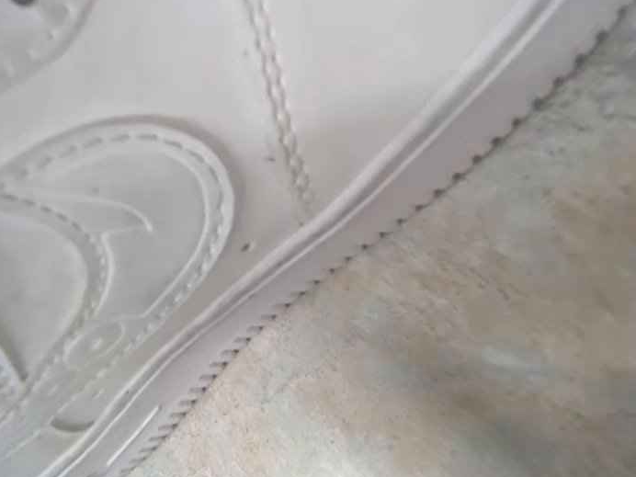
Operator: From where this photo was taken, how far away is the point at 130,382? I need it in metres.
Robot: Looks like 0.122 metres.
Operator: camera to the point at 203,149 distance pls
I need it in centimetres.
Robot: 9.5 centimetres.
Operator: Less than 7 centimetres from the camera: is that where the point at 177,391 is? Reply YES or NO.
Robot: NO
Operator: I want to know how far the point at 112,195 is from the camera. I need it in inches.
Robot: Approximately 3.5 inches.
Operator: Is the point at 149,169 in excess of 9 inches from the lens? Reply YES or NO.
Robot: NO
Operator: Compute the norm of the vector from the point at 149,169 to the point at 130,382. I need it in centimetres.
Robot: Straight line: 5.0 centimetres.
